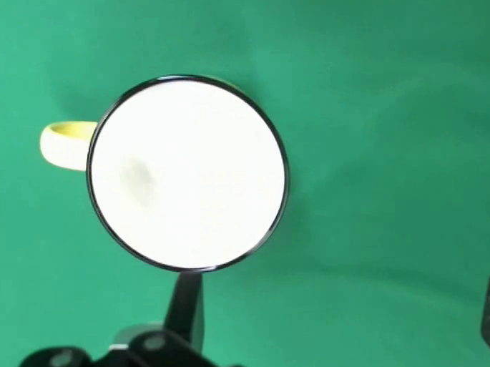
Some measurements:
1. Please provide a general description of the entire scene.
The photograph looks down on a round, white-topped item with a dark rim and a pale yellow handle, resting on a plain green surface. Dark parts of the gripper are visible at the lower left, and another dark shape appears at the right edge.
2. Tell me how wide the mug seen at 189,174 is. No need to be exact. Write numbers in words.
ninety-six millimetres
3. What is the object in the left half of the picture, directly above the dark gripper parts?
A mug
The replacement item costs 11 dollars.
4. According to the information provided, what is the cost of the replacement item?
11 dollars
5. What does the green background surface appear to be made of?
Fabric
